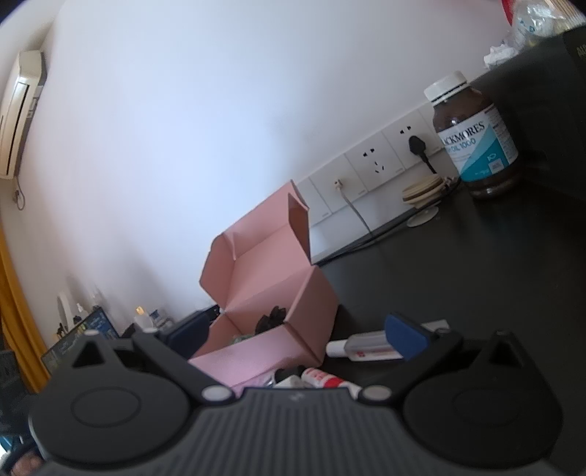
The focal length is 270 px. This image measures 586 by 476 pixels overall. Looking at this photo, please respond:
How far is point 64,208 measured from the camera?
2.792ft

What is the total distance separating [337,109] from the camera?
47.3cm

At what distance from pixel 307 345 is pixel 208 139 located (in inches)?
20.60

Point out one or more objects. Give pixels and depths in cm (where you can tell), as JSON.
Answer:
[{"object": "tubes", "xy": [366, 348], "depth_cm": 19.7}, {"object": "box", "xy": [267, 314]}]

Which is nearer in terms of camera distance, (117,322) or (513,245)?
(513,245)

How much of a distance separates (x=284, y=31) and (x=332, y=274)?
50.5 cm

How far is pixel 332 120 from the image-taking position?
0.483 m

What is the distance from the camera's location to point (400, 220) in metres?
0.439

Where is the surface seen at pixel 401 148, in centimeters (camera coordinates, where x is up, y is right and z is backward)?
(19.0, 19.9, -45.7)

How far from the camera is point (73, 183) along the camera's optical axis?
78.2cm

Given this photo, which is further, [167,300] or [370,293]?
[167,300]

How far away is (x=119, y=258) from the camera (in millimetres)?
808

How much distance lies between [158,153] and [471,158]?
0.694 m

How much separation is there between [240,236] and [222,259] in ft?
0.172

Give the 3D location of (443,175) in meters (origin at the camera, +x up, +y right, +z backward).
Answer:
(0.141, 0.280, -0.444)

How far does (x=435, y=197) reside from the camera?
40.6 centimetres

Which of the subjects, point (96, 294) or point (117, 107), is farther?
point (96, 294)

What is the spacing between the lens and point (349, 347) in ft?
0.687
